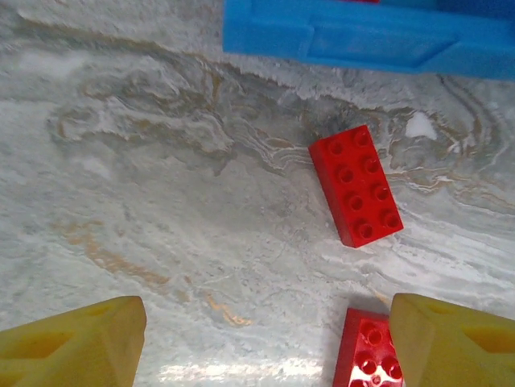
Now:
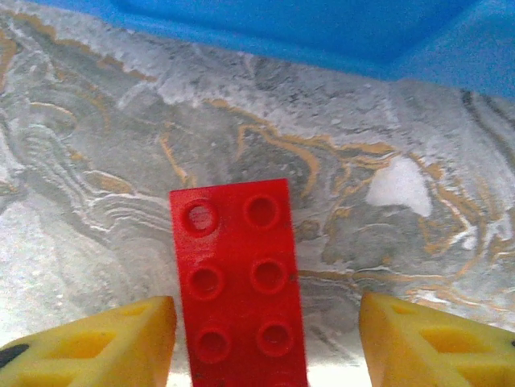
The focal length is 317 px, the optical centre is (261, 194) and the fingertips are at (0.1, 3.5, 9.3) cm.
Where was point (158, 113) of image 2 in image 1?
[299, 104]
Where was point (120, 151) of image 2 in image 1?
[282, 126]
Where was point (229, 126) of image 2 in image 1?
[335, 107]
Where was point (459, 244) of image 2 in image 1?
[452, 151]
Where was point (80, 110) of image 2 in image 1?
[258, 108]
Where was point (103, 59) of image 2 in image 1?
[266, 80]
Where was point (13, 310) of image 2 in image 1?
[238, 219]
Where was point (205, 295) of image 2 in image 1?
[347, 181]
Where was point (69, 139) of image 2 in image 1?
[255, 123]
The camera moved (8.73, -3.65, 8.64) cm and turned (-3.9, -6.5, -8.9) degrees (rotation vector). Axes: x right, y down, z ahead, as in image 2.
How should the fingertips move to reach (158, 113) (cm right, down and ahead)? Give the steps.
Match in image 1: (299, 104)
Lens distortion: small
Without the rotation = (299, 104) rotated by (3.9, 6.5, 8.9) degrees = (353, 88)
Parallax in x = 353 - 158 = 195 px
Pixels from centre = 353 - 261 = 92 px
Depth = (focal length · move right - pixels from centre · move ahead) / parallax = (317 · 8.73 - 92 · 8.64) / 195 = (2767.41 - 794.88) / 195 = 1972.53 / 195 = 10.1 cm
Right of the camera = (x - centre x) · depth / focal length = (158 - 261) · 10.1 / 317 = -3.3 cm
Down from the camera = (y - centre y) · depth / focal length = (113 - 194) · 10.1 / 317 = -2.6 cm
From the fingertips = (right, down, depth) - fingertips = (-3.3, -2.6, 10.1) - (0.1, 3.5, 9.3) = (-3.4, -6.1, 0.8) cm
Between the fingers? no
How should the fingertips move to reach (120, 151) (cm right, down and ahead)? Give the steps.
Match in image 1: (282, 126)
Lens distortion: small
Without the rotation = (282, 126) rotated by (3.9, 6.5, 8.9) degrees = (331, 109)
Parallax in x = 331 - 120 = 211 px
Pixels from centre = 331 - 261 = 70 px
Depth = (focal length · move right - pixels from centre · move ahead) / parallax = (317 · 8.73 - 70 · 8.64) / 211 = (2767.41 - 604.8) / 211 = 2162.61 / 211 = 10.2 cm
Right of the camera = (x - centre x) · depth / focal length = (120 - 261) · 10.2 / 317 = -4.5 cm
Down from the camera = (y - centre y) · depth / focal length = (151 - 194) · 10.2 / 317 = -1.4 cm
From the fingertips = (right, down, depth) - fingertips = (-4.5, -1.4, 10.2) - (0.1, 3.5, 9.3) = (-4.6, -4.9, 0.9) cm
Between the fingers? no
